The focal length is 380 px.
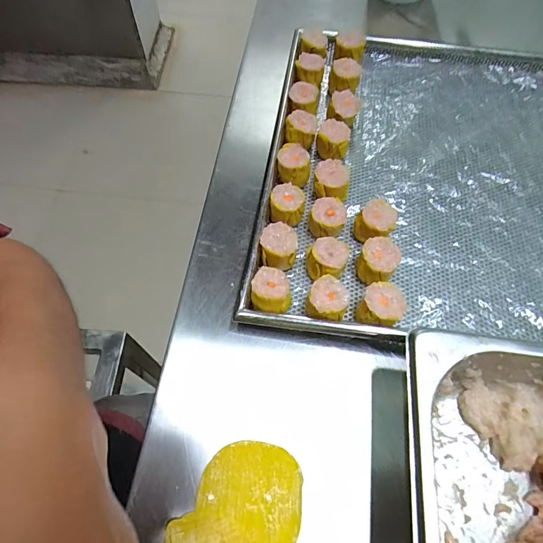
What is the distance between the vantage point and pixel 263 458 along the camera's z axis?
0.948ft

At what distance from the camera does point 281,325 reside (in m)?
0.32

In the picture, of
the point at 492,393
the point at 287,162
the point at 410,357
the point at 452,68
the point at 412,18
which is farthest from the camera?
the point at 412,18

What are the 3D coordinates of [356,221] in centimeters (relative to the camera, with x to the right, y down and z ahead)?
(8.5, -5.0, 37.6)

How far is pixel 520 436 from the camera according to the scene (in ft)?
0.94

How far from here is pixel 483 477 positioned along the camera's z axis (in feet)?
0.94

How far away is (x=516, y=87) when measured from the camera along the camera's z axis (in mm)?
490

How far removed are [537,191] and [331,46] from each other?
31.2cm

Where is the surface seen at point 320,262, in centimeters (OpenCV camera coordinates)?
(4.4, -0.8, 33.5)

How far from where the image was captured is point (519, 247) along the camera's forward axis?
382 millimetres

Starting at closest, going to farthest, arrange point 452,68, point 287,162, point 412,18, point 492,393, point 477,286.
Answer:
point 492,393 < point 477,286 < point 287,162 < point 452,68 < point 412,18

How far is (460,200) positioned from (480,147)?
0.09 metres

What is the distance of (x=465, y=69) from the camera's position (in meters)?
0.50

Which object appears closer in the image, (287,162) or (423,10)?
(287,162)

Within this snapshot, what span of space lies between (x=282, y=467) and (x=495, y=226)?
319 mm

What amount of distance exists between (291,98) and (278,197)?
14.2 cm

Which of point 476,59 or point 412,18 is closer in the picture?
point 476,59

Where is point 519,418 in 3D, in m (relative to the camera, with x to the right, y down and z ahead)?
(0.193, 0.114, 0.292)

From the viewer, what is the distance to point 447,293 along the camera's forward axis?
1.176 ft

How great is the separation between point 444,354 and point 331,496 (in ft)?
1.13

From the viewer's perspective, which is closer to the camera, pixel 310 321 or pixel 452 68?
pixel 310 321

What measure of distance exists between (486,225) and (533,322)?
0.11 meters

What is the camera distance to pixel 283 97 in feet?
1.45
